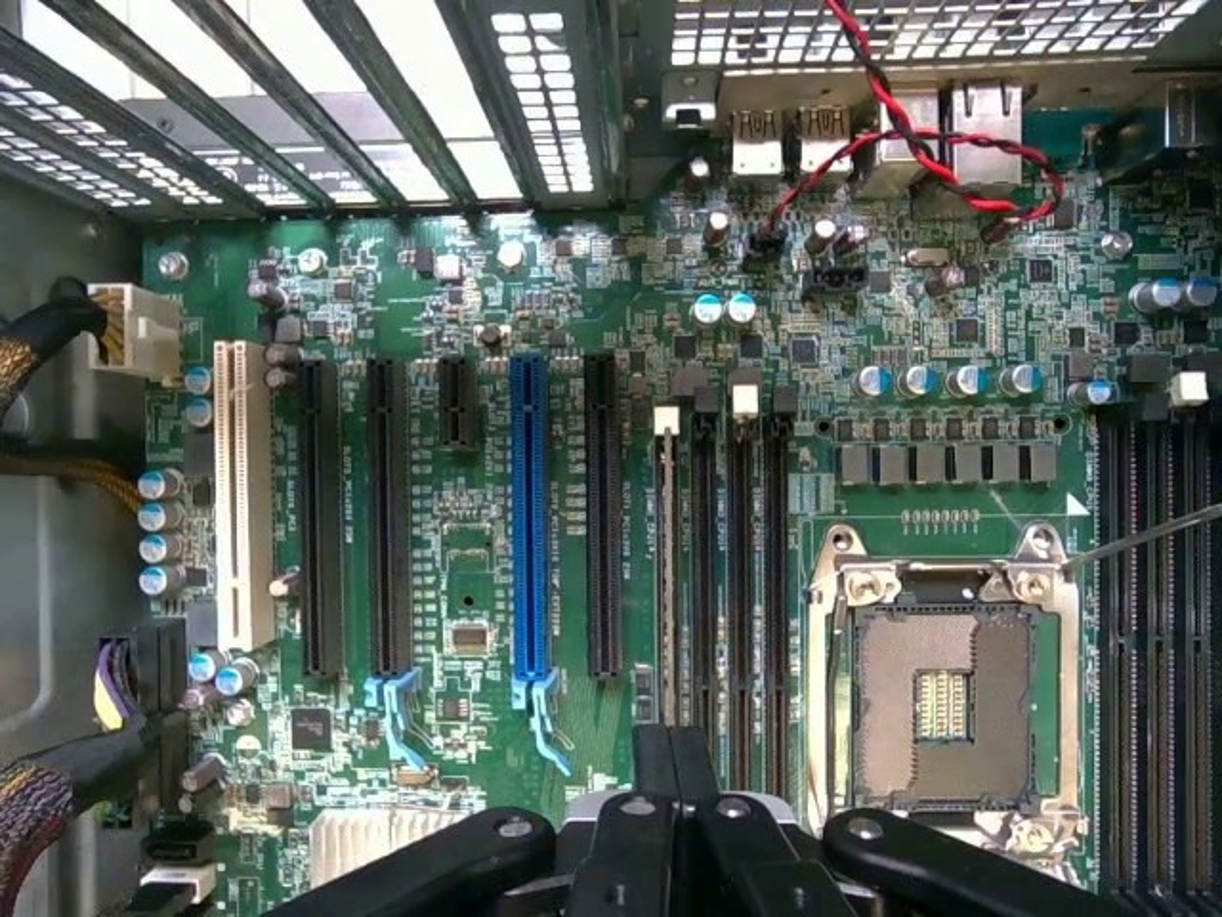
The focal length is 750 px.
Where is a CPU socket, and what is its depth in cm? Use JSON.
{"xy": [940, 673], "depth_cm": 21.2}
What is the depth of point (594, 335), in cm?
21.7
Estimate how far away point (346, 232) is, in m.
0.22
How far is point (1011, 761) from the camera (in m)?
0.21
